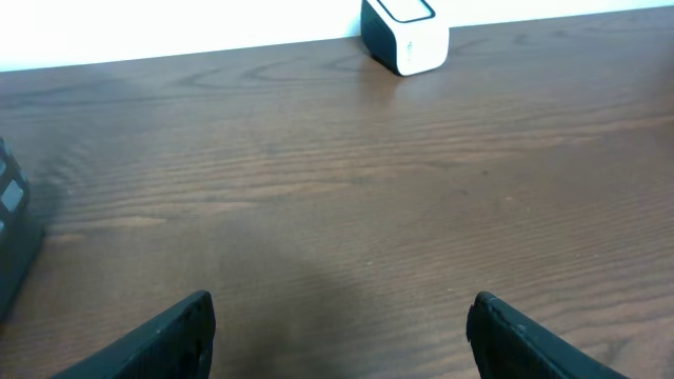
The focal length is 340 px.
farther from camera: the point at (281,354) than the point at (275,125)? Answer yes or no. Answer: no
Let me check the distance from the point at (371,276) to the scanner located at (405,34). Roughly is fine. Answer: Just about 32 cm.
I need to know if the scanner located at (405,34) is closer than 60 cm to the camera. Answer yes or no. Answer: yes
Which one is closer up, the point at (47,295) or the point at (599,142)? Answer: That would be the point at (47,295).
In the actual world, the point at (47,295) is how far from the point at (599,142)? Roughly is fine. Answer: Roughly 52 cm.
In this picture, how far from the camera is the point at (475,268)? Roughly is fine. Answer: It's 25 cm away.
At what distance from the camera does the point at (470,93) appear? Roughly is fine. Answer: I'd say 44 cm.
